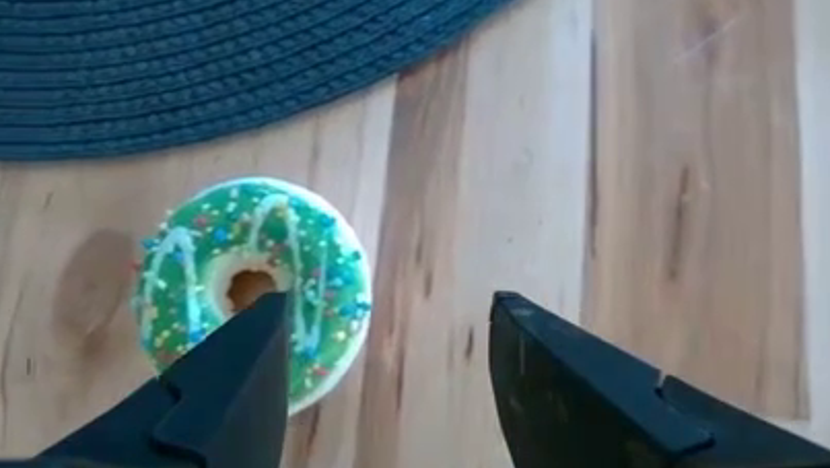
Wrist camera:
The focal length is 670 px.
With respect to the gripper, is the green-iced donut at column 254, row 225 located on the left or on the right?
Left.
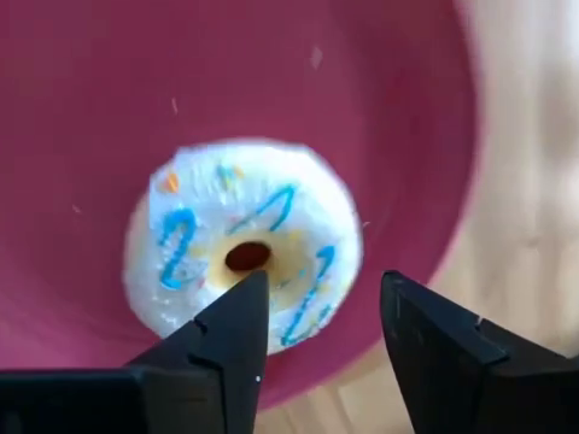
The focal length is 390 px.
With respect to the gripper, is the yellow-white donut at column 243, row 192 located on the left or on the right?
Left.
